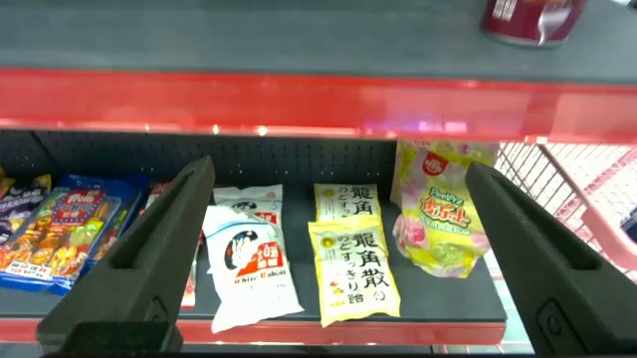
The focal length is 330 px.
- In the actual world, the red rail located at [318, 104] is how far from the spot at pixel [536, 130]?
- 0.141 m
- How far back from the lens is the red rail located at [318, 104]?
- 0.210 m
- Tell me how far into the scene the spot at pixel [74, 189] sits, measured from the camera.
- 0.623 m
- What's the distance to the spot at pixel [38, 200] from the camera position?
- 0.628 m
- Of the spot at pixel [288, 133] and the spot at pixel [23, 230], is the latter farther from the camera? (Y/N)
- Y
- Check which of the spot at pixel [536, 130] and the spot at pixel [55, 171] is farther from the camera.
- the spot at pixel [55, 171]
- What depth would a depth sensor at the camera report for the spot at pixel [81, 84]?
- 0.212 m
